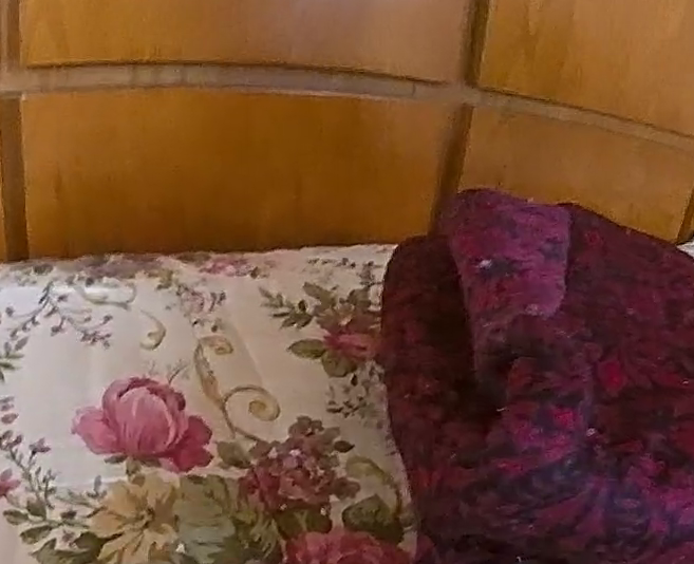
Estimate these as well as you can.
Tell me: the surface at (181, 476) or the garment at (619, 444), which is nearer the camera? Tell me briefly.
Pretty sure it's the garment at (619, 444).
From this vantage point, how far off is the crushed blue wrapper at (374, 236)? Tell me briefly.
I don't see any crushed blue wrapper in this image.
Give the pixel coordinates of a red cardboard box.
I don't see a red cardboard box.
